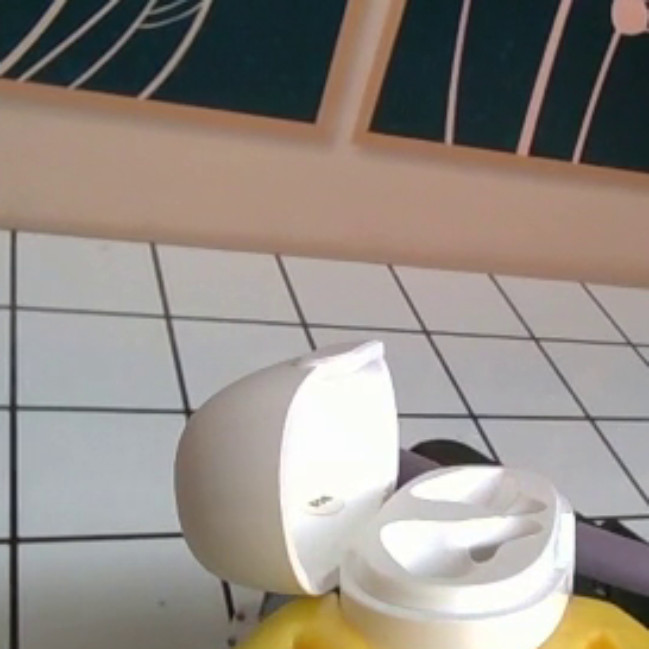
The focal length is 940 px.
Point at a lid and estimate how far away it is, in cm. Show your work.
Position in the image: (291, 450)
Endpoints: (287, 362), (287, 593)
Size in the image = 593 − 362 = 231 px
Real size ≈ 2.2 cm
Distance from the camera = focal length × real size / size in the image = 940 × 2.2 / 231 = 9.0 cm
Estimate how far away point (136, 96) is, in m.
0.66
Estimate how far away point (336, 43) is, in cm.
69.2
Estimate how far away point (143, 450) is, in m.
0.54
